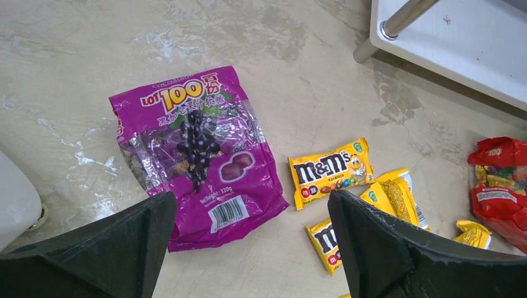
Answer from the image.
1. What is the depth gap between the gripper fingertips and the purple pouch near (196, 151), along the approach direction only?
89 mm.
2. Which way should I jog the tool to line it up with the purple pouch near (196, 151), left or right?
Left.
